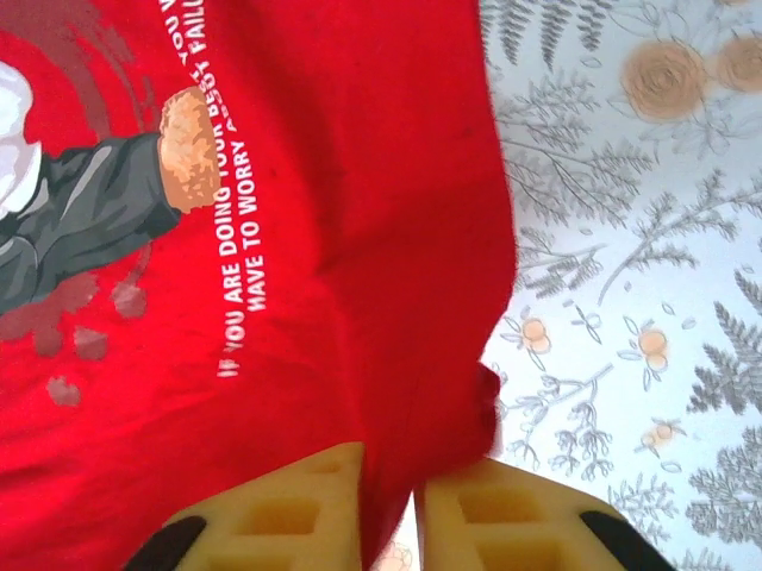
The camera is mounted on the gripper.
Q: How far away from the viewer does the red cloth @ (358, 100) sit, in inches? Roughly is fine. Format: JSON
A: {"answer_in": 9}
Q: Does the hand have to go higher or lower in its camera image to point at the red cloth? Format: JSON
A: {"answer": "up"}
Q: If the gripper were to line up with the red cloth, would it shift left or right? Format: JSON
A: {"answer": "left"}
